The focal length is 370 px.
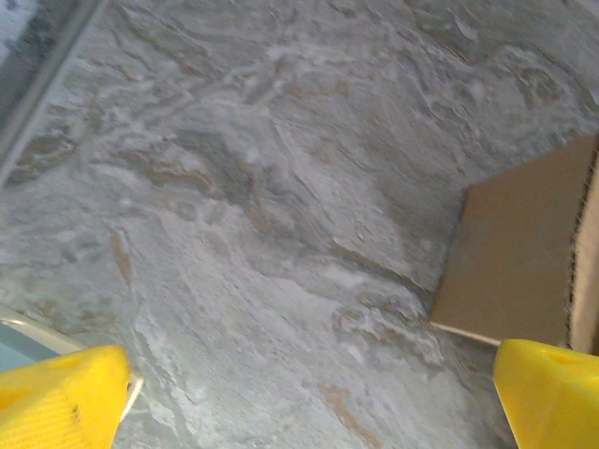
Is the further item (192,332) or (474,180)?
(474,180)

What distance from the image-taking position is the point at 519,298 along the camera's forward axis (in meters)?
0.218

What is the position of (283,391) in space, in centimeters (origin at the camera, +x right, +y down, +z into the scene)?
(-1.7, 13.6, 29.8)

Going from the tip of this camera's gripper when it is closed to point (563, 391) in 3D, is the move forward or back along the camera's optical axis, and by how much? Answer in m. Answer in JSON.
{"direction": "back", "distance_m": 0.024}

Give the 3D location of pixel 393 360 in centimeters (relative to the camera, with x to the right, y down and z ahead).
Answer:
(7.7, 11.6, 31.3)

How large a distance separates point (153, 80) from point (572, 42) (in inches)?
17.34

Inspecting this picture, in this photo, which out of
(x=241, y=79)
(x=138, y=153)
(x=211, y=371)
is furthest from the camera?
(x=241, y=79)

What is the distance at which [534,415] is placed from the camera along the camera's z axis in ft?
0.254

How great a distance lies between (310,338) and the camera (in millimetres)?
308

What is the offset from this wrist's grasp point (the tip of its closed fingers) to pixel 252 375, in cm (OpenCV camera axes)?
(-4.3, 8.7, 20.5)

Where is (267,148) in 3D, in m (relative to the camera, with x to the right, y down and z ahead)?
(-0.033, -0.070, 0.334)

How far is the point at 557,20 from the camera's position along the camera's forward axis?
1.311 ft

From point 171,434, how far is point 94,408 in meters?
0.244

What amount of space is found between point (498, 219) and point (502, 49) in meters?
0.221

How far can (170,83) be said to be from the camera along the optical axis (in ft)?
1.096

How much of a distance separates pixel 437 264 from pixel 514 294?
10.9cm

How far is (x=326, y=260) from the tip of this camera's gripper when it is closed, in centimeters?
22.9

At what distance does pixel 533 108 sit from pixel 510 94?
0.028 meters

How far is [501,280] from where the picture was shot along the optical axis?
0.245 meters

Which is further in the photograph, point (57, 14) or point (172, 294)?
point (57, 14)

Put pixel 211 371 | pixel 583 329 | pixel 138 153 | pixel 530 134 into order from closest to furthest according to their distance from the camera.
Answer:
pixel 583 329, pixel 211 371, pixel 138 153, pixel 530 134

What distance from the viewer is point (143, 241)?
307 mm

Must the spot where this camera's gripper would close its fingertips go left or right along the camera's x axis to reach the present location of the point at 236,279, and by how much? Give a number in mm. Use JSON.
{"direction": "left", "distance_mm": 58}

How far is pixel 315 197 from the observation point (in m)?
0.331

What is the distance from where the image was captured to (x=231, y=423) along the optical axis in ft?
0.949

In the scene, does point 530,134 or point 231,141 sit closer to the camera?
point 231,141

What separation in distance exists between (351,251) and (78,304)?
0.229m
